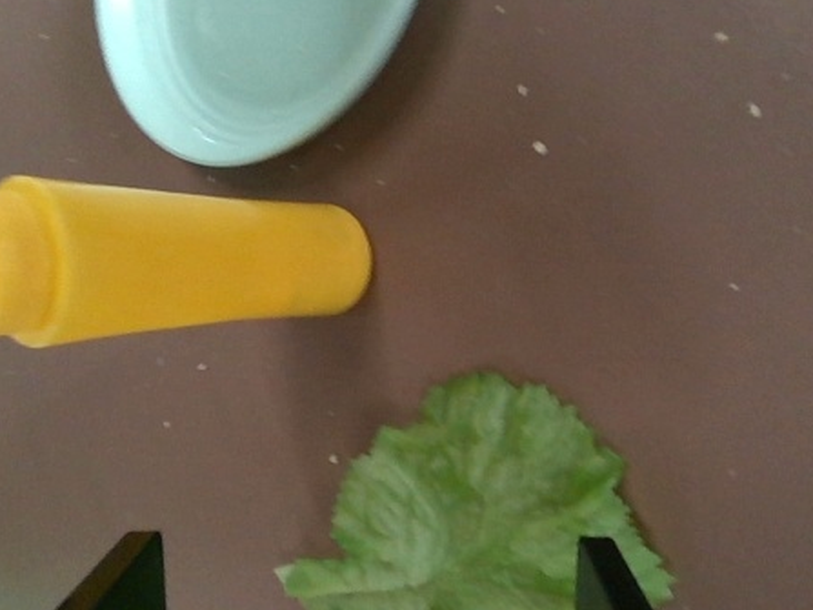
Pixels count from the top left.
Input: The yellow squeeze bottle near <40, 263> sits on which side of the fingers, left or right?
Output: Pretty sure it's left.
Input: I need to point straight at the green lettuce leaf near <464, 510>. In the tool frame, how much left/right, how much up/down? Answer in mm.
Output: You'd move 27 millimetres to the right and 32 millimetres down.
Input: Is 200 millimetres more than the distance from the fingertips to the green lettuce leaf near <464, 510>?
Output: Yes
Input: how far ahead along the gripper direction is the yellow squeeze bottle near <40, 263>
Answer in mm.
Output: Close to 20 millimetres.
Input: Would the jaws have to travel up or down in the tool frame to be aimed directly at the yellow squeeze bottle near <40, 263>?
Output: Move up.
